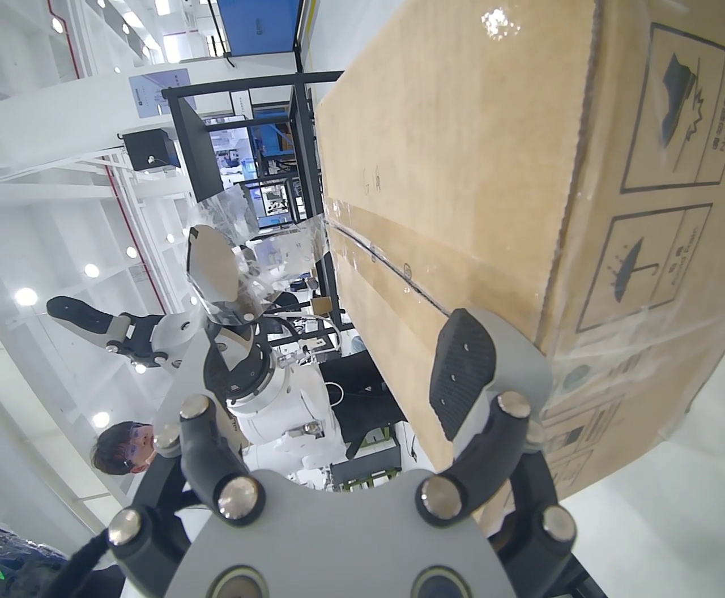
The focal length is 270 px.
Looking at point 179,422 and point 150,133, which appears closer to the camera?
point 179,422

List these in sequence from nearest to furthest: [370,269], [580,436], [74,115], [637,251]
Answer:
[637,251]
[580,436]
[370,269]
[74,115]

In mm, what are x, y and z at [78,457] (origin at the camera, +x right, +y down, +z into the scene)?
(-2410, 1363, 2250)

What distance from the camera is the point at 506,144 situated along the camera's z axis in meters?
0.07

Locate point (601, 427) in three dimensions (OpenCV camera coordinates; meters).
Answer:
(0.105, 0.053, 0.108)

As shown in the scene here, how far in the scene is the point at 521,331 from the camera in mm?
83

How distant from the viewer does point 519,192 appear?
2.82 inches

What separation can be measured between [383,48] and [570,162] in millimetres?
108

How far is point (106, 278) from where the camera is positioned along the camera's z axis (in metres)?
3.35

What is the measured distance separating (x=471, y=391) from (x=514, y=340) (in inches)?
0.79

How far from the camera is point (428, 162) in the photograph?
10.7 cm

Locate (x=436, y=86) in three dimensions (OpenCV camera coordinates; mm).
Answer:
(29, -75, 89)

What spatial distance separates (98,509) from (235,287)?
3754 millimetres

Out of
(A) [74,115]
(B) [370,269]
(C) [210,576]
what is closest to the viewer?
(C) [210,576]

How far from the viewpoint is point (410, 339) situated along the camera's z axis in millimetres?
172

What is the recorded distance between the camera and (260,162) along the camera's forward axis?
10.657 feet

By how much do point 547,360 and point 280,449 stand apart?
352 millimetres

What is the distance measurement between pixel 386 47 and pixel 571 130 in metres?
0.10

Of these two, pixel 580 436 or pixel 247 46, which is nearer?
pixel 580 436

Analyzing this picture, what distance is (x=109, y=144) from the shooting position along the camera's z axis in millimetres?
2886

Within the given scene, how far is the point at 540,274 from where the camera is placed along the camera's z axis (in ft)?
0.24

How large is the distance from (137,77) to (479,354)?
4522mm

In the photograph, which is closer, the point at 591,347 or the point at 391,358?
the point at 591,347
